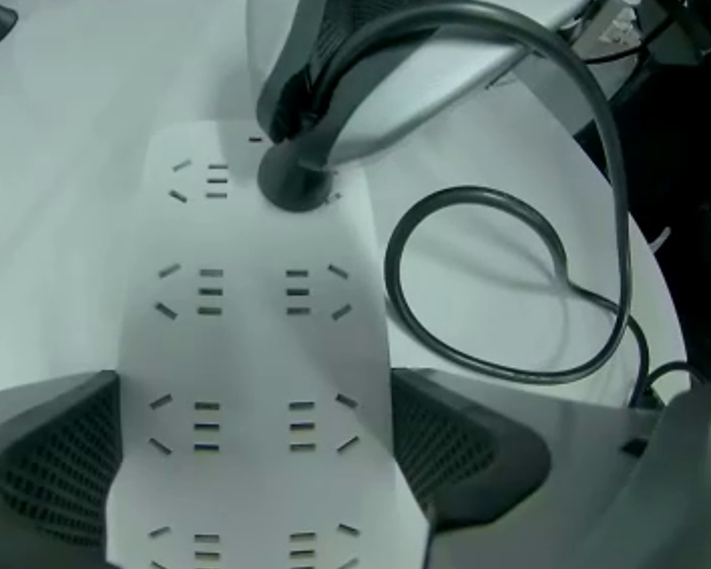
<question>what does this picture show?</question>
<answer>it shows a white multi-socket power strip on a white table, with gripper fingers around it and a looped dark cable beside it.</answer>
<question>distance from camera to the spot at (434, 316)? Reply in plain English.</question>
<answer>The camera is separated from the spot at (434, 316) by 14.7cm.</answer>
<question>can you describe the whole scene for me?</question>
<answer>a white power strip with rows of sockets lies on a white table, seen from above. gripper parts with dark, ribbed pads reach in from the sides and the top. a dark cable loops across the table on the right, and the area past the table's edge is dark.</answer>
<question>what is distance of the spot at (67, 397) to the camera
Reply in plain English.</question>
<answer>Looking through the camera, the spot at (67, 397) is about 5.2cm away.</answer>
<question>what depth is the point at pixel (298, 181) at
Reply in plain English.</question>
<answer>In this image, the depth of the point at pixel (298, 181) is roughly 9.5cm.</answer>
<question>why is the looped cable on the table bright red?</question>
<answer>it isn't red, it's dark, close to black.</answer>
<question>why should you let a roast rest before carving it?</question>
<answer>resting helps the meat hold on to its juices so it stays moist when you slice it.</answer>
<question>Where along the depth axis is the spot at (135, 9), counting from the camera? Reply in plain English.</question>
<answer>The spot at (135, 9) has a depth from the camera of 13.2cm.</answer>
